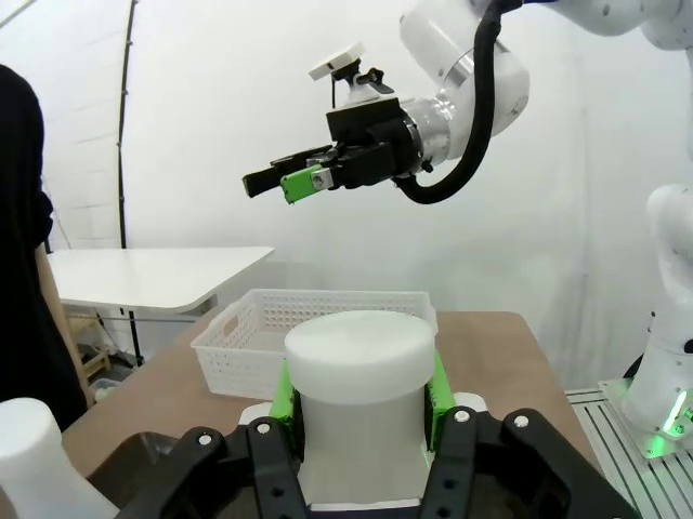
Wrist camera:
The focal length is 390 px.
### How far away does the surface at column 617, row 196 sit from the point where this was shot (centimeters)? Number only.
120.5

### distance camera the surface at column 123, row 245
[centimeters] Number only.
169.7

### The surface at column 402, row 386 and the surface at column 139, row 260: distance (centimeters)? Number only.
136.5

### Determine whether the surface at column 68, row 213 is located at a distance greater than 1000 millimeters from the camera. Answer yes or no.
yes

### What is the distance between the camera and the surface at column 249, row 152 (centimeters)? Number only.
145.7

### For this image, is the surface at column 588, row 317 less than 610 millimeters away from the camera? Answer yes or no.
no

